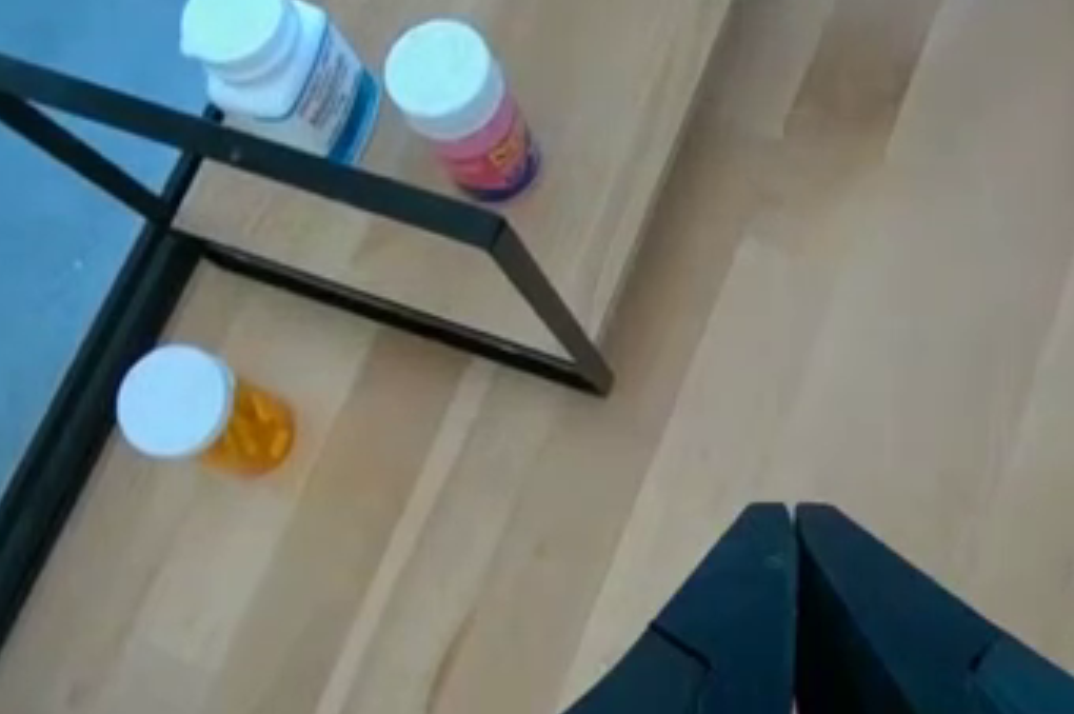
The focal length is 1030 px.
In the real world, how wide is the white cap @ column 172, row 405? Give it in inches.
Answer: Around 1.8 in, I'd say.
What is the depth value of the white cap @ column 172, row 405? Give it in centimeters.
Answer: 39.9 cm from the camera.
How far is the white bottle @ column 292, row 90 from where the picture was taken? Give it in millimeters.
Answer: It's about 382 mm away.
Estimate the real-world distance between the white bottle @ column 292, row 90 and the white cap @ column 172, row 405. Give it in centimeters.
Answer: Just about 13.2 cm.
